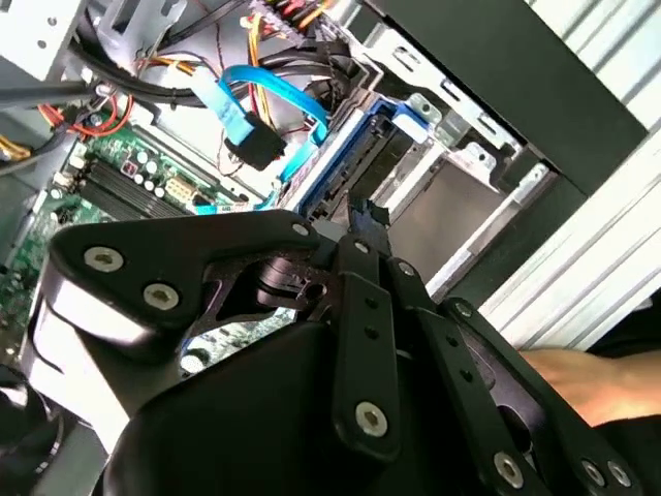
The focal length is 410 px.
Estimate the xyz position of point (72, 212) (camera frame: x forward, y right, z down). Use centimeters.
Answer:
(33.5, -21.2, -2.8)

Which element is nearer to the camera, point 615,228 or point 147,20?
point 147,20

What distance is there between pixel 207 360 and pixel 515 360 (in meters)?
0.35

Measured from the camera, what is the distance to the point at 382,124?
0.19 metres

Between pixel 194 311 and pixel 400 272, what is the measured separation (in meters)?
0.07

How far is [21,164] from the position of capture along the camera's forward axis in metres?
0.31

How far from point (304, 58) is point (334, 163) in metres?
0.09

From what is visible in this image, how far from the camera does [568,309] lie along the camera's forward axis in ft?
1.36

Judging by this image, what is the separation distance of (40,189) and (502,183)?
357mm

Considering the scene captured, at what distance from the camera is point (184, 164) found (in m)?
0.33

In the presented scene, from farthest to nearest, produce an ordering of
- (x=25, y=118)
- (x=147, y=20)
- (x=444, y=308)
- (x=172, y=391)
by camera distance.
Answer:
(x=25, y=118)
(x=147, y=20)
(x=444, y=308)
(x=172, y=391)

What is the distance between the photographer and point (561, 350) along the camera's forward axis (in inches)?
17.03

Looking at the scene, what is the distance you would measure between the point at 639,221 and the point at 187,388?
45.1 cm

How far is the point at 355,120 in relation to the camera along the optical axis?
0.635ft

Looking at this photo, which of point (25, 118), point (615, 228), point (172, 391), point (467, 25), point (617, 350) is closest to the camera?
point (172, 391)

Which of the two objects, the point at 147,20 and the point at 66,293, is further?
the point at 147,20

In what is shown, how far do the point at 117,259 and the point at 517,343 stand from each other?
44.1 centimetres

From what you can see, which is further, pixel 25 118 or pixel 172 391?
pixel 25 118

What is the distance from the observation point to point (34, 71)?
0.543 feet

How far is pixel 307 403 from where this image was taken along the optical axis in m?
0.07

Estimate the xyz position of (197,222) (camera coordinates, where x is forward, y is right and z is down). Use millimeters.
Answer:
(94, -30, -5)

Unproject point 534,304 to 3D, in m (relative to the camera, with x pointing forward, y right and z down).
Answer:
(0.413, 0.209, 0.060)

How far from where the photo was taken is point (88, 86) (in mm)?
268
